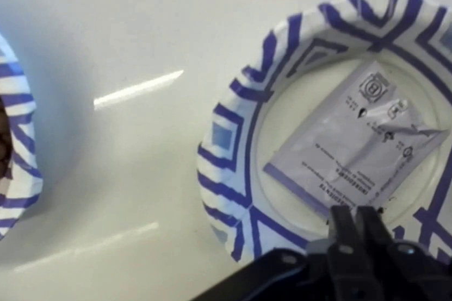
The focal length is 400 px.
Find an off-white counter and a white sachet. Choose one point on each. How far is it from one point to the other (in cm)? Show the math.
Off-white counter: at (141, 163), depth ≈ 20.7 cm
White sachet: at (345, 141), depth ≈ 20.1 cm
Offset across the image ≈ 10.6 cm
Depth offset = 20.7 - 20.1 = 0.6 cm
Total distance = √(offset across the image² + depth offset²) = √(10.6² + 0.6²) = 10.6 cm
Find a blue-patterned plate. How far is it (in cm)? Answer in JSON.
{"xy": [225, 136], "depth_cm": 17.1}
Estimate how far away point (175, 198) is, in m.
0.22
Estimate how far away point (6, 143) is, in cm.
18.3
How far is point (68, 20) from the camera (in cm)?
17.6
